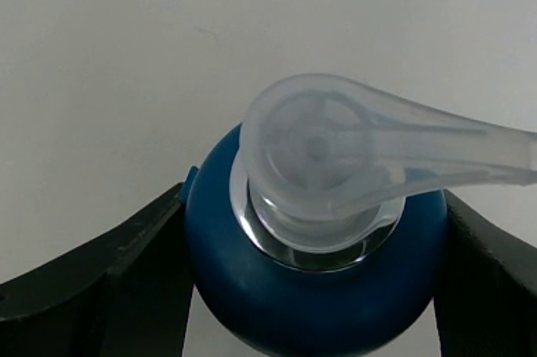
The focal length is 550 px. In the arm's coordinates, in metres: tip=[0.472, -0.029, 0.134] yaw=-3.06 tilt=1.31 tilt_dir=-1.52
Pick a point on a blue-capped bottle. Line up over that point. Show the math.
Blue-capped bottle: pixel (317, 213)
Going straight down, the gripper lands at: (307, 197)
Error right in the image ≈ -0.003 m
Error up in the image ≈ -0.021 m
Image right, in the arm's axes = (cos(yaw), sin(yaw)) = (cos(-3.06), sin(-3.06)) = (-0.997, -0.082)
Image up, in the arm's axes = (-sin(yaw), cos(yaw)) = (0.082, -0.997)
Move = error right * image right + error up * image up = -0.003 * (-0.997, -0.082) + (-0.021) * (0.082, -0.997) = (0.001, 0.021) m
Goal = tip + move = (0.472, -0.029) + (0.001, 0.021) = (0.473, -0.008) m
Length of the move = sqrt(0.001^2 + 0.021^2) = 0.021 m
Lined up before moving (within 0.02 m)? 0.021 >= 0.02, so no
